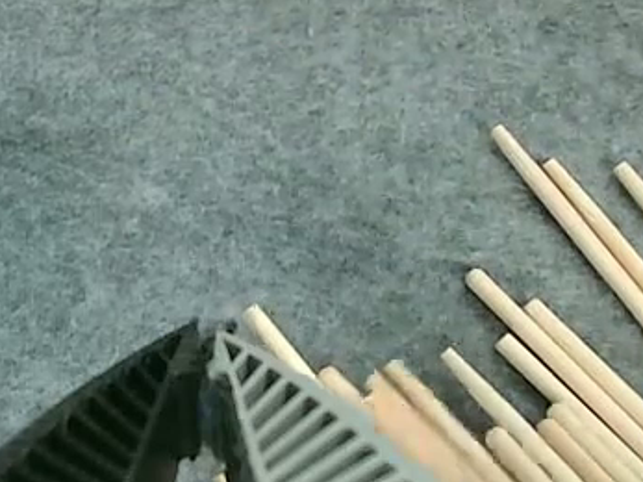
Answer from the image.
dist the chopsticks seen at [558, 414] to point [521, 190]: 61 mm
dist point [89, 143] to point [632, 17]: 163 mm
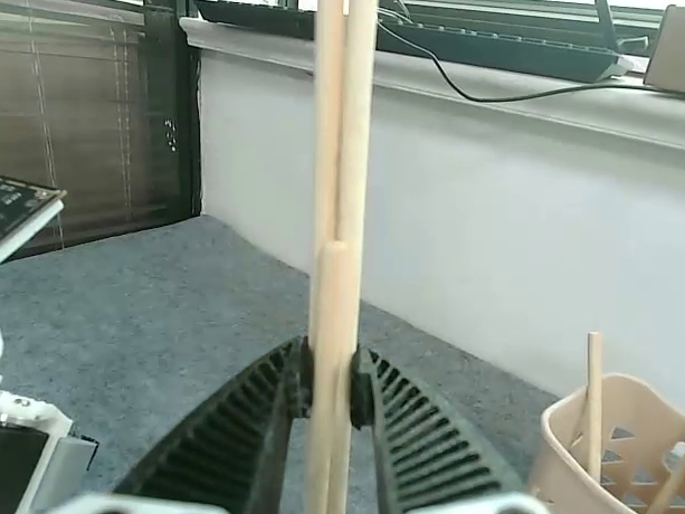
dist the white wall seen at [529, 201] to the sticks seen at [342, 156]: 353 mm
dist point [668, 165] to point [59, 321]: 534 mm
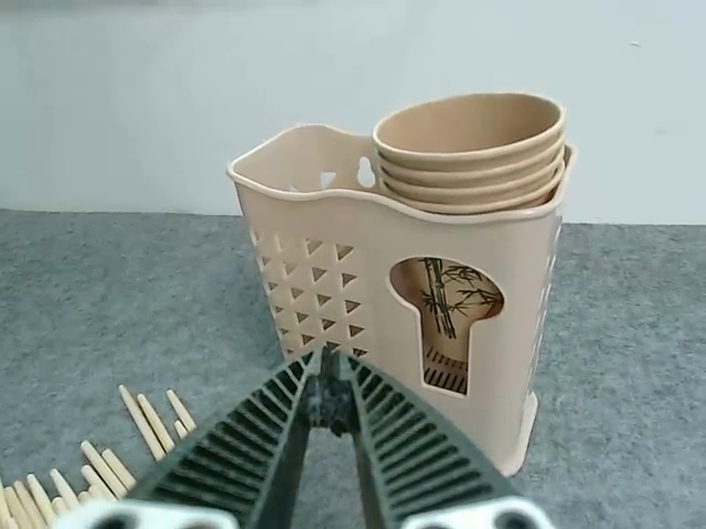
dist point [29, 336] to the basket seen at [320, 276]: 296 mm
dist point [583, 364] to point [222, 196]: 390 mm
